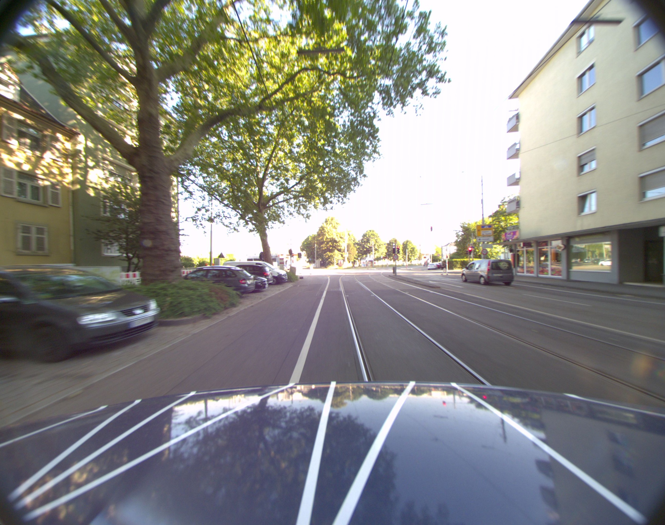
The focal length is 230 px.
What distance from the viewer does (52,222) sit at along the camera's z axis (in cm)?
1436

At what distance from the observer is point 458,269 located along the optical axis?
141 ft

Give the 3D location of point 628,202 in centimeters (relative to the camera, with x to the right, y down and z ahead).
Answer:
(1627, -348, 1290)

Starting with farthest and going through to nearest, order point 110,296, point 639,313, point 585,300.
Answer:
point 585,300 > point 639,313 > point 110,296

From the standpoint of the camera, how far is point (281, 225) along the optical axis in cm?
2778

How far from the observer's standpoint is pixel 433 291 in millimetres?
13459

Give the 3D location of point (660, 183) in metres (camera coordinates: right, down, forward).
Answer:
(16.20, -4.05, 11.57)

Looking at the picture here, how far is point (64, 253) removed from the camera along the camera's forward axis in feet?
49.0

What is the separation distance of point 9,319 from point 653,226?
21086mm

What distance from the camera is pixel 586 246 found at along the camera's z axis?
15657mm

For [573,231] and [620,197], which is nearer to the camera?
[620,197]

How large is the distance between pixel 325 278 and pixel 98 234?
18.4 metres

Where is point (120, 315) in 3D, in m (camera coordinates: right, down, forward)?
(-4.17, 0.99, 4.58)

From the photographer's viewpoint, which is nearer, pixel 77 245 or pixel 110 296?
pixel 110 296

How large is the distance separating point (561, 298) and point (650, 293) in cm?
440

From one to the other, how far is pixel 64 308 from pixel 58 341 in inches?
26.5

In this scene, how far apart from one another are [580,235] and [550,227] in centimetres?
490

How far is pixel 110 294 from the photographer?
537 centimetres

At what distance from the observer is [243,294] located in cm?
1068

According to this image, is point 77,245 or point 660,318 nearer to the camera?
point 660,318

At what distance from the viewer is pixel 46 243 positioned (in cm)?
1403

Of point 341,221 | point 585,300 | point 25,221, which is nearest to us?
point 585,300

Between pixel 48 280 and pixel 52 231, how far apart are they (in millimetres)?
15297
